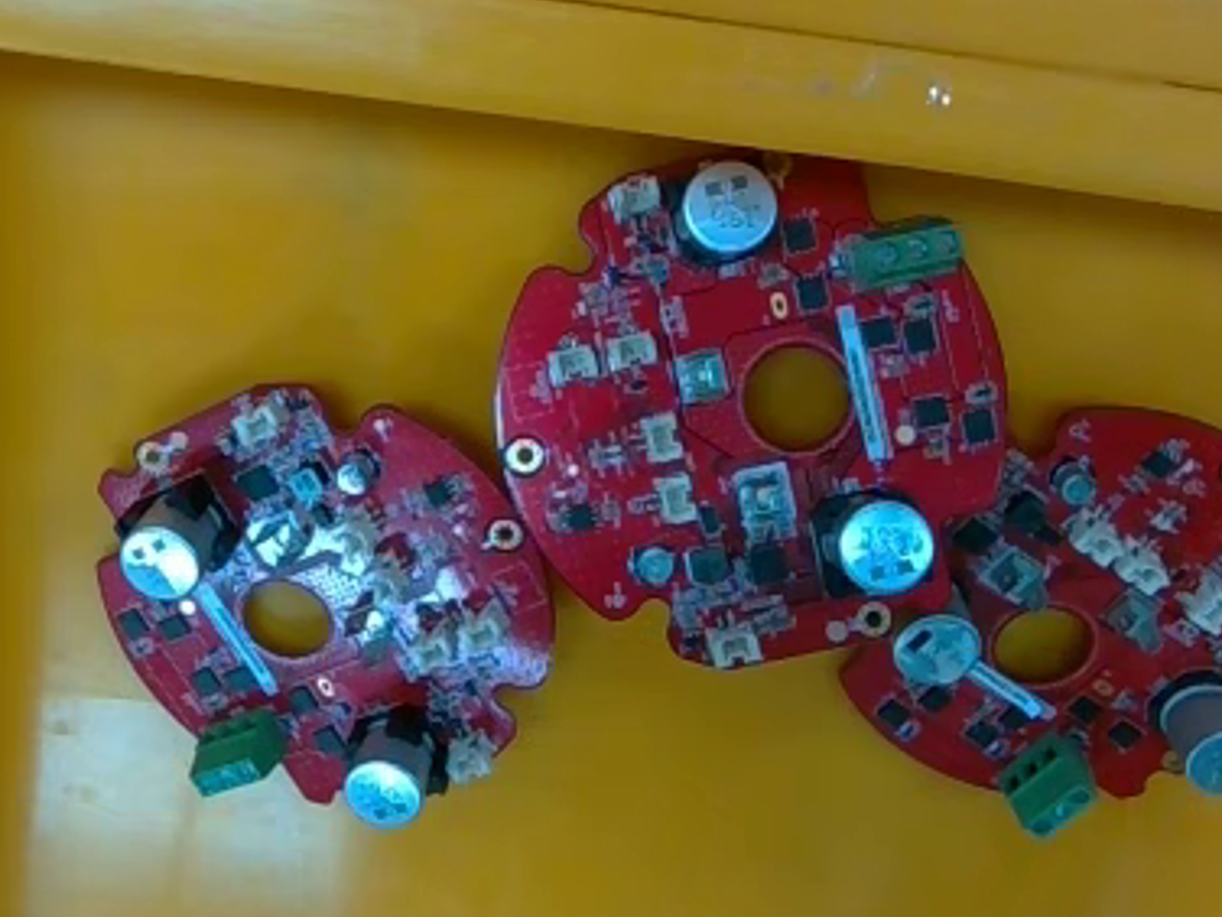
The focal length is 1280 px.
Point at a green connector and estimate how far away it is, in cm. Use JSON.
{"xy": [1051, 782], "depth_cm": 25.9}
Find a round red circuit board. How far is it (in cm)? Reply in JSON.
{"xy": [1165, 551], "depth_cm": 24.0}
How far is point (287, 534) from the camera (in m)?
0.248
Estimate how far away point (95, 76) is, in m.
0.230
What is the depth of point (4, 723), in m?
0.278
